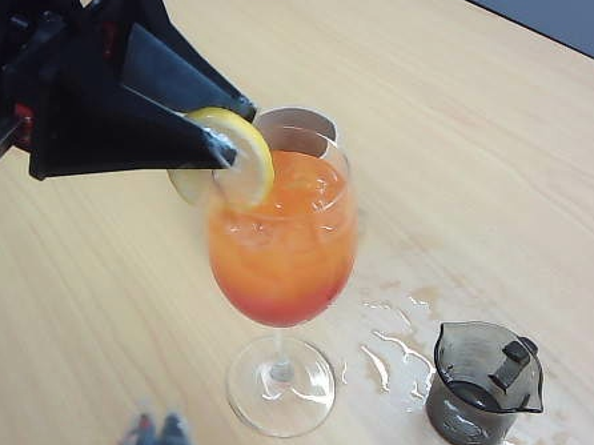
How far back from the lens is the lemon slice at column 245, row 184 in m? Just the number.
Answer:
0.275
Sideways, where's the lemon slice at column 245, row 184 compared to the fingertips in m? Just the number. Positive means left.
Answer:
-0.018
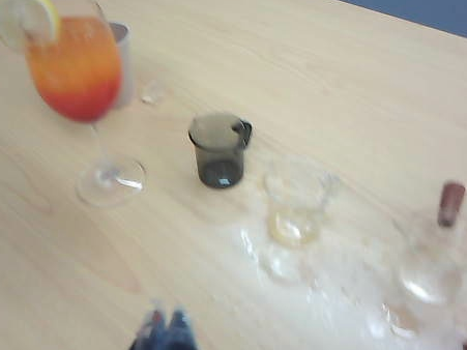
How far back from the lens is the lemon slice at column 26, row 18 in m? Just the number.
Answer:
0.380
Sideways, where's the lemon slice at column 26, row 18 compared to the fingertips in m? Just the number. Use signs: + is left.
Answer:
+0.148
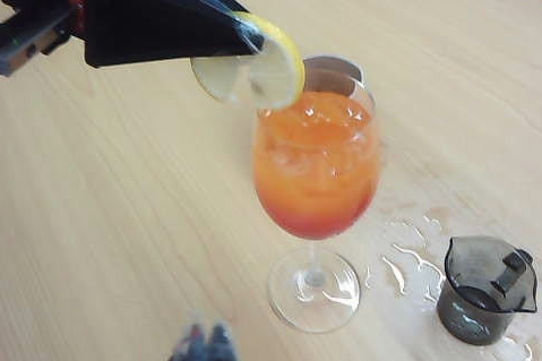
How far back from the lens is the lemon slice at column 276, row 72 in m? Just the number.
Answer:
0.262
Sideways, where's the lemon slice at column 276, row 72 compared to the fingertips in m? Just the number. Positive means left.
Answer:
-0.015
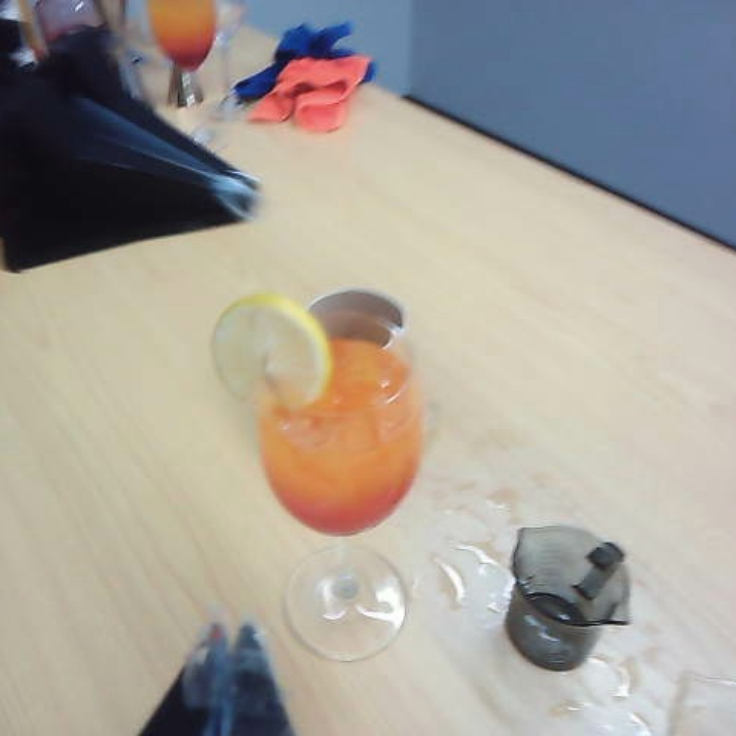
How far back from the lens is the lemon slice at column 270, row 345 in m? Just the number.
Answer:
0.299
